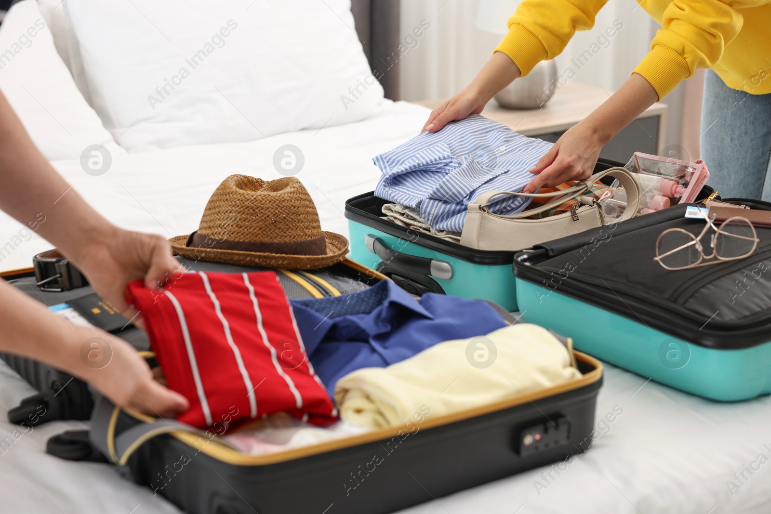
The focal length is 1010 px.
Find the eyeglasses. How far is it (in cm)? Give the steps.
Pixel: (720, 244)
Edges: (656, 254), (756, 234)
Apparent span = sqrt((756 - 656)^2 + (254 - 234)^2) = 102 px
Real span: about 13.5 cm
Distance = focal length * real span / apparent span = 1010 * 13.5 / 102 = 133.7 cm
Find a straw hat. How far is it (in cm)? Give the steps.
Pixel: (261, 227)
Edges: (169, 240), (346, 240)
Apparent span = 346 - 169 = 177 px
Real span: about 24.1 cm
Distance = focal length * real span / apparent span = 1010 * 24.1 / 177 = 137.5 cm
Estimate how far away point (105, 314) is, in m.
1.229
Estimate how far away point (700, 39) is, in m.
1.545
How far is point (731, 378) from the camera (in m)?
1.200
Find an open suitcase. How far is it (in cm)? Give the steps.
Pixel: (432, 254)
Edges: (352, 245), (706, 196)
Apparent span = sqrt((706 - 352)^2 + (245 - 196)^2) = 357 px
Real span: about 52.9 cm
Distance = focal length * real span / apparent span = 1010 * 52.9 / 357 = 149.7 cm
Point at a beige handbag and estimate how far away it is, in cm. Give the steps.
Pixel: (543, 227)
Edges: (460, 236), (639, 192)
Apparent span = sqrt((639 - 460)^2 + (236 - 192)^2) = 184 px
Real span: about 26.3 cm
Distance = focal length * real span / apparent span = 1010 * 26.3 / 184 = 144.4 cm
